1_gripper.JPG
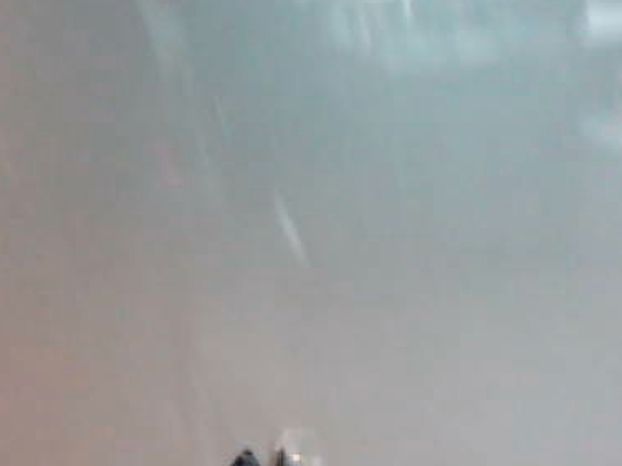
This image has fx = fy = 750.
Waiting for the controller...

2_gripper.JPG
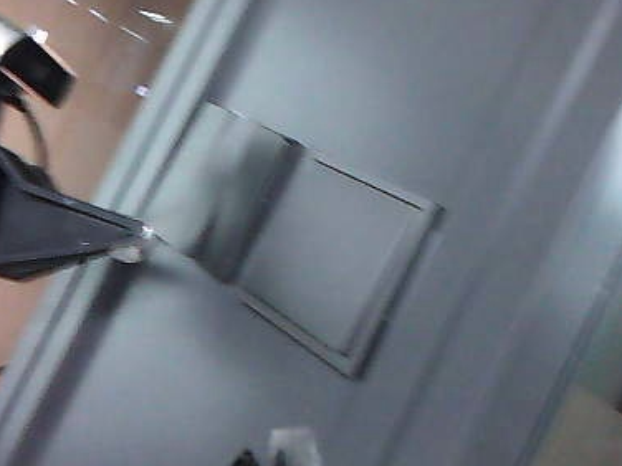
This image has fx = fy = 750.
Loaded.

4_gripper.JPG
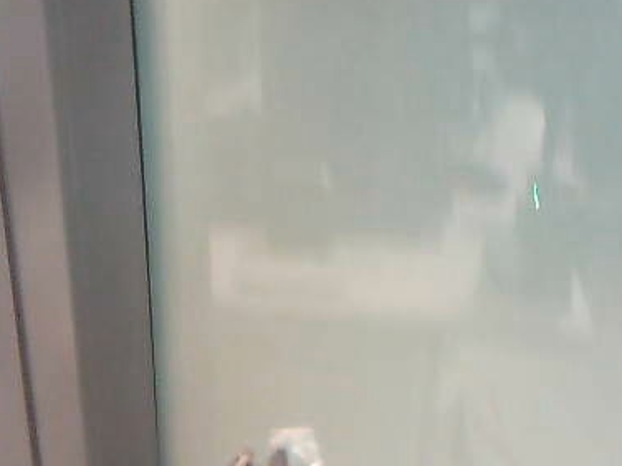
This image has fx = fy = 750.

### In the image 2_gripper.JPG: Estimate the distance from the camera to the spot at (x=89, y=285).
0.493 m

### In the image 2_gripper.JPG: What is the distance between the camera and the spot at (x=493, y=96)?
0.349 m

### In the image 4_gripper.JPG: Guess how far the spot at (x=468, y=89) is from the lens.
0.318 m

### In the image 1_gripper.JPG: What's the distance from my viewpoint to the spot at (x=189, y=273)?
0.375 m

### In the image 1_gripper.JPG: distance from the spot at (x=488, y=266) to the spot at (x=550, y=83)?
0.090 m

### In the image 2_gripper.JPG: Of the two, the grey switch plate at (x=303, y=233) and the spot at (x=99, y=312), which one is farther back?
The spot at (x=99, y=312)

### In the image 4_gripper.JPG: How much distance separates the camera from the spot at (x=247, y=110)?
0.345 m

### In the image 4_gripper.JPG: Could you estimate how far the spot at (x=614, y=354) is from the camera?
0.347 m

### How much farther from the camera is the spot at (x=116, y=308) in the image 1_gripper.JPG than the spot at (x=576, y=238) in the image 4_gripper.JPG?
0.051 m

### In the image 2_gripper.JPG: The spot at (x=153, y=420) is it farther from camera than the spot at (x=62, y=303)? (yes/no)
No

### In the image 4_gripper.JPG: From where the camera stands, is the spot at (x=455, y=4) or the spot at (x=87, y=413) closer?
The spot at (x=455, y=4)

